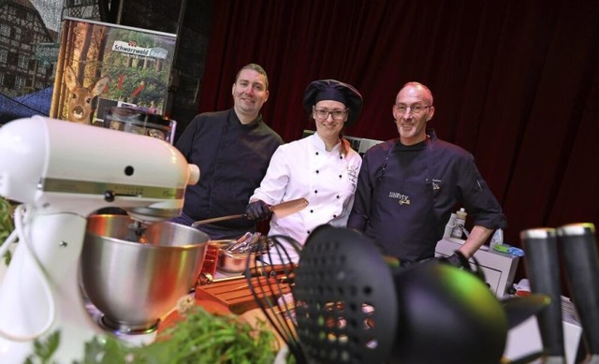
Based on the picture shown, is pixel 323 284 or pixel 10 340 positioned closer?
pixel 323 284

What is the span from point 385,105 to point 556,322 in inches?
104

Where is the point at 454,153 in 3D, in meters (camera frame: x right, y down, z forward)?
(0.67, -0.12, 1.82)

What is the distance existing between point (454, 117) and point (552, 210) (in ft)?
2.63

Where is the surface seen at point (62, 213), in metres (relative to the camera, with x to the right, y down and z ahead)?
(-0.36, 0.05, 0.64)

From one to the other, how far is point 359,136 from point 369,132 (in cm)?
9

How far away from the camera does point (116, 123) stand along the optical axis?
0.89 metres

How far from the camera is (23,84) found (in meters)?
3.39

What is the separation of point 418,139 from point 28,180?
1.60m

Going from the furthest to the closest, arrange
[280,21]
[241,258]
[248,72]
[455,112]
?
[280,21] > [455,112] > [248,72] > [241,258]

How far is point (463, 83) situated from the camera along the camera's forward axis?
8.89ft

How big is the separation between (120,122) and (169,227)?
0.24m

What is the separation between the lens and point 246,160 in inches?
85.4

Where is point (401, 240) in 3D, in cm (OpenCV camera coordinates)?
(44, 25, 183)

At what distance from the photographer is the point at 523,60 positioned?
8.16ft

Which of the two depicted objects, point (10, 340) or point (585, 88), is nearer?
point (10, 340)

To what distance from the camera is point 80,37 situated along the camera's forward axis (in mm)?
2979

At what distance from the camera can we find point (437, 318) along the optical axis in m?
0.38

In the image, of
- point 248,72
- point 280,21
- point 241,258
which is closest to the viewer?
point 241,258

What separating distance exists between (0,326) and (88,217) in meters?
0.20

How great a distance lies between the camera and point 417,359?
396 mm

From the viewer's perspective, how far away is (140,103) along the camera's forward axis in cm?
303

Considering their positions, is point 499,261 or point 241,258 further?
point 499,261
